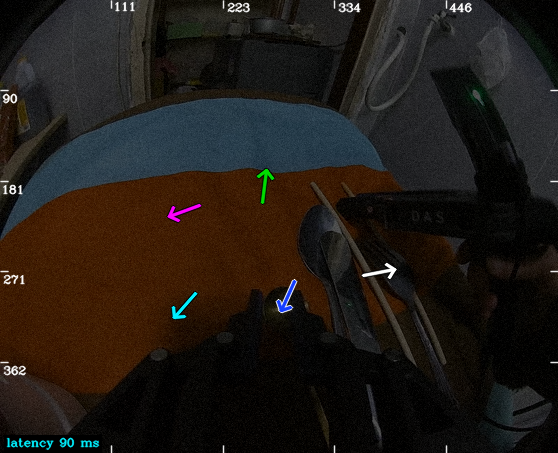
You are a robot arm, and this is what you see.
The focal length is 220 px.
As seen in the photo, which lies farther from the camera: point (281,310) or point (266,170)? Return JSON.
{"value": "point (266,170)"}
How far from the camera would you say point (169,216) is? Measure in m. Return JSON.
{"value_m": 0.133}
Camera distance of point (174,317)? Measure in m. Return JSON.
{"value_m": 0.101}
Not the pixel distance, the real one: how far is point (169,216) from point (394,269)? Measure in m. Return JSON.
{"value_m": 0.163}
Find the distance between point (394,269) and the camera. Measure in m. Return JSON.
{"value_m": 0.138}
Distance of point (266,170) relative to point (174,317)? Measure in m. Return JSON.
{"value_m": 0.143}
